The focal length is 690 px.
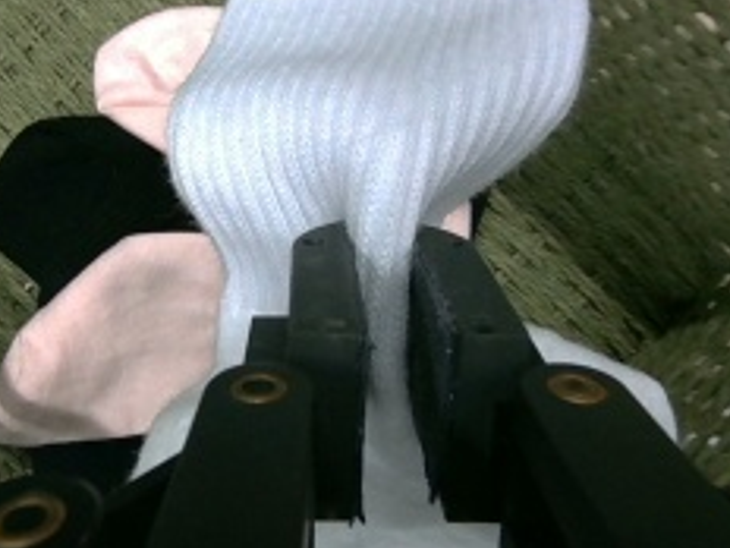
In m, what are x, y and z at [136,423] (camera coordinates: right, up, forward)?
(-0.086, -0.056, 0.254)

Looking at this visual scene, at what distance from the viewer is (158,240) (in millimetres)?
232

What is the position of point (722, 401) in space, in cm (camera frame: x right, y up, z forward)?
(10.5, -3.7, 21.1)

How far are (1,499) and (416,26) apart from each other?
3.70 inches

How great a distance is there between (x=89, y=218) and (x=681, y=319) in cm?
23.1

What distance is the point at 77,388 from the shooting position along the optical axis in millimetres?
240

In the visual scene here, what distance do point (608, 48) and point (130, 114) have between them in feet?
0.56

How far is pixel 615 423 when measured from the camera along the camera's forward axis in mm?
68

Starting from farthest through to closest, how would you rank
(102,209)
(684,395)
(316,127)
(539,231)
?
(539,231) → (102,209) → (684,395) → (316,127)

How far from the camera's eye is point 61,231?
0.26 m

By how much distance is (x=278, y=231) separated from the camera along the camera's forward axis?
0.12 m

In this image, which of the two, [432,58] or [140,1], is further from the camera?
[140,1]

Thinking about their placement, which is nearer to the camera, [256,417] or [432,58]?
[256,417]

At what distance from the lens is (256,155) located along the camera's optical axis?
0.11 metres

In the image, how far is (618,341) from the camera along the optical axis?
27.9cm

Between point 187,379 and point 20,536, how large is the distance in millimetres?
201

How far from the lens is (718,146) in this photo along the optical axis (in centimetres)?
21.8

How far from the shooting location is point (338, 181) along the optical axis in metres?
0.10

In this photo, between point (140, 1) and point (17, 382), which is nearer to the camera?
point (17, 382)

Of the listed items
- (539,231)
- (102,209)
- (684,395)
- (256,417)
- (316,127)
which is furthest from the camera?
(539,231)

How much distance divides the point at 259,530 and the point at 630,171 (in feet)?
0.84

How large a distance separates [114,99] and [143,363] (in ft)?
0.34

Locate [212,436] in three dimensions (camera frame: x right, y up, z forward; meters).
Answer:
(-0.015, -0.015, 0.066)
